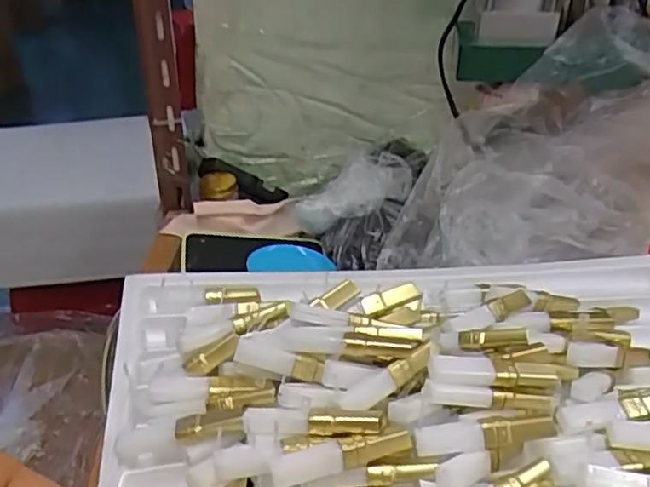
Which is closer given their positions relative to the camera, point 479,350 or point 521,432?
point 521,432

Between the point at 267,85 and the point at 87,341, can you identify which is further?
the point at 87,341

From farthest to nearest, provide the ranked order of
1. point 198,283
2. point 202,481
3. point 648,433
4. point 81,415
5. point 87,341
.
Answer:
point 87,341, point 81,415, point 198,283, point 648,433, point 202,481

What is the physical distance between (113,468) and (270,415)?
9.4 centimetres

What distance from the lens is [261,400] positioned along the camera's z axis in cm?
36.2

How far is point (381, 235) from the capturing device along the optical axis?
0.62 metres

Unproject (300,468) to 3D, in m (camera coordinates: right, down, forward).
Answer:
(-0.013, 0.115, 0.326)

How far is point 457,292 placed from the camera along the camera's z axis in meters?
0.48

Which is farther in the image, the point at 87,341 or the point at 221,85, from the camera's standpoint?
the point at 87,341

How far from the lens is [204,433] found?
0.35 meters

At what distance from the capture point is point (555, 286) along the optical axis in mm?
509

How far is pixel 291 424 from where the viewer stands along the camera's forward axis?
0.34m

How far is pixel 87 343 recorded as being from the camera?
89.4 cm

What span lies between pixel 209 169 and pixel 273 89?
121 mm

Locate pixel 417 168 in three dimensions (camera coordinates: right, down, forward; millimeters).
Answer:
(101, -82, 703)

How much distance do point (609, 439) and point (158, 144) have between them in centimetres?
52.9

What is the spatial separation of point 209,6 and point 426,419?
21.02 inches

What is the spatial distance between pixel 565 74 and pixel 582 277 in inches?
7.51

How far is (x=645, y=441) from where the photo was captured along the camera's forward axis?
0.36 metres

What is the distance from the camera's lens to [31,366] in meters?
0.85

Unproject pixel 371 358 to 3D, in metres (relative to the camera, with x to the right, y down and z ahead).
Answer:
(0.027, 0.067, 0.378)

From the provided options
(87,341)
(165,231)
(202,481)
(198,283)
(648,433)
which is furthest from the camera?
(87,341)

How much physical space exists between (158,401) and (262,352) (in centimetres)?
6.8
